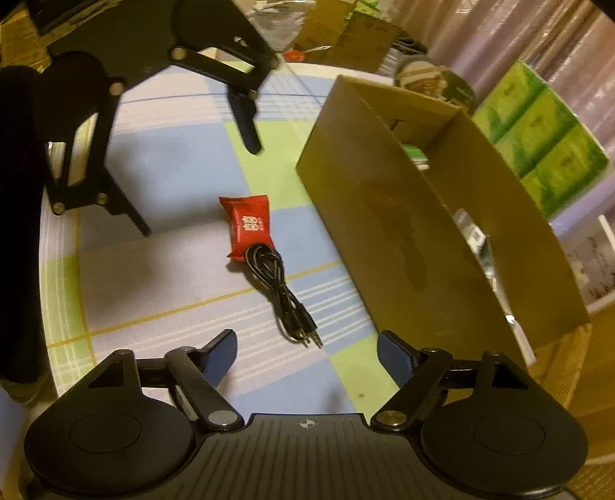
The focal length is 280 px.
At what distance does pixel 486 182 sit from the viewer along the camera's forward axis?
11.83 inches

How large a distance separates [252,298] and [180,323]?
5.9 centimetres

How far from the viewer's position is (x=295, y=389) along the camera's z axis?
0.638ft

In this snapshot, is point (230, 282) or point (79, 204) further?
point (230, 282)

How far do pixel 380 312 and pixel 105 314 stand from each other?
21.8 cm

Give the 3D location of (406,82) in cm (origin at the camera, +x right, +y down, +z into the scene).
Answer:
(21.5, -38.1, 48.3)

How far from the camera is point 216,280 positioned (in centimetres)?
21.4

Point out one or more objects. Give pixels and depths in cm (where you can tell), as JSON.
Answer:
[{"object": "cable", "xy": [277, 290]}, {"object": "round tin", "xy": [434, 79], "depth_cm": 46.4}, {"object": "packet", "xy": [247, 224], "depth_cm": 22.3}]

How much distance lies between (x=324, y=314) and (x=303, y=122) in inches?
10.52

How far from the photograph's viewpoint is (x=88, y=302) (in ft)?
0.540

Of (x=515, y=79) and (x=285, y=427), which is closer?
(x=285, y=427)

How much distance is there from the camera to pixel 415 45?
39.50 inches

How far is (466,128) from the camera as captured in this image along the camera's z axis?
30.0 cm

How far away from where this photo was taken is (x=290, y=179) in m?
0.295

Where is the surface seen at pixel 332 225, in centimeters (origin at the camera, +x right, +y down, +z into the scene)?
(2.7, -3.6, 26.9)

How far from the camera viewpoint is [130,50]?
0.093 meters

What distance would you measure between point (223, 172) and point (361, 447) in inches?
10.67
